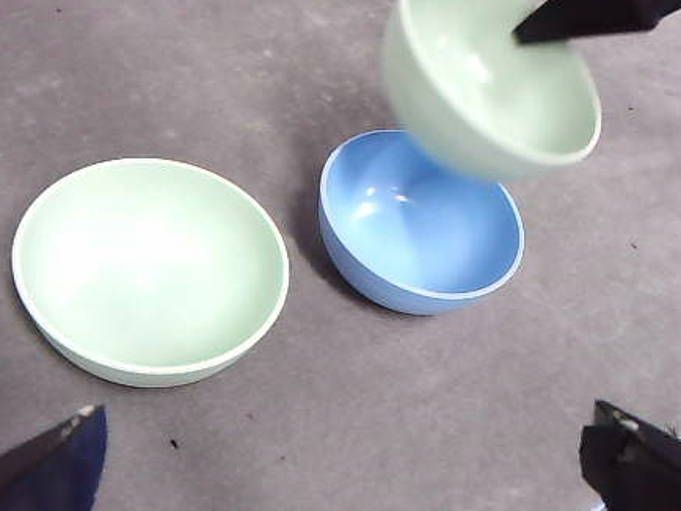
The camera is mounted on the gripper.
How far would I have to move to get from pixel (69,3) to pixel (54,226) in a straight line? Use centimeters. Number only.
25.5
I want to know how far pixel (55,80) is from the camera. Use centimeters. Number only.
50.3
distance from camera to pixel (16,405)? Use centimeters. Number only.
36.1
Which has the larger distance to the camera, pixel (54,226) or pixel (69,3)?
pixel (69,3)
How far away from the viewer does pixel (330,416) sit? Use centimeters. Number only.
40.6
